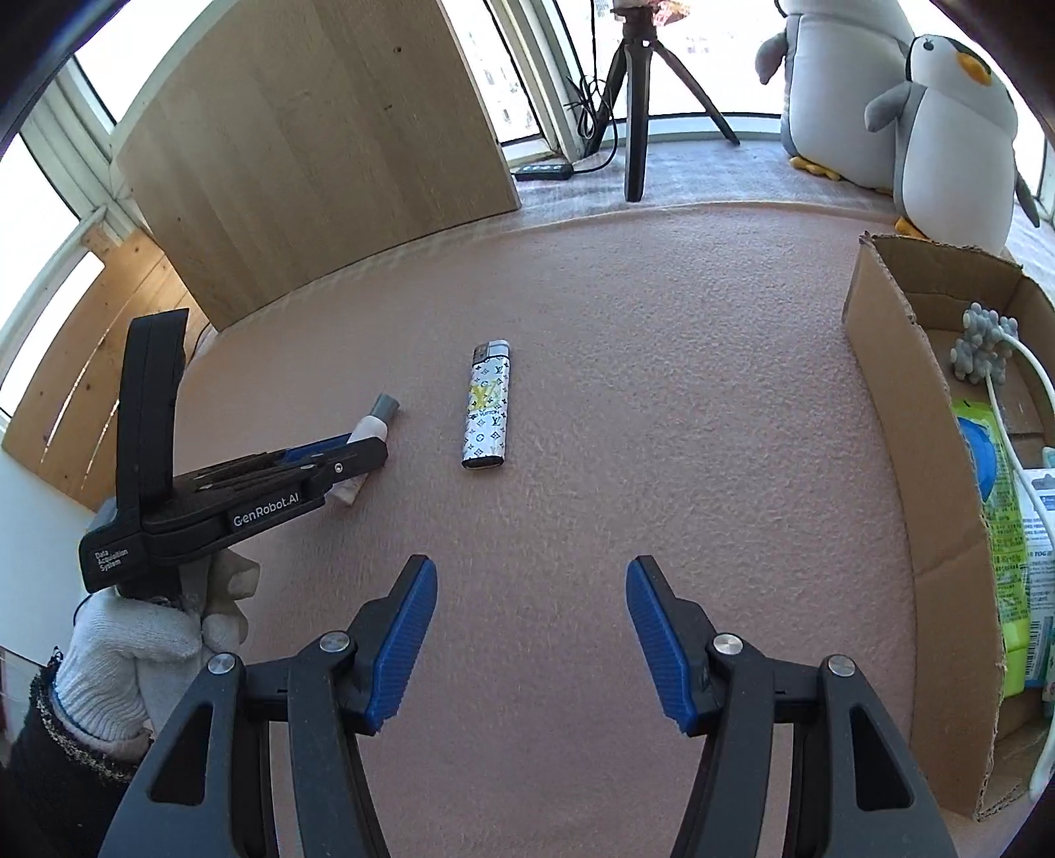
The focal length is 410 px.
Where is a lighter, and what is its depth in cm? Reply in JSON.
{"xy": [488, 383], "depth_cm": 22.6}
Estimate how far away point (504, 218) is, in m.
0.344
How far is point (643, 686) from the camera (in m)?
0.140
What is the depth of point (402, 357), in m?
0.283
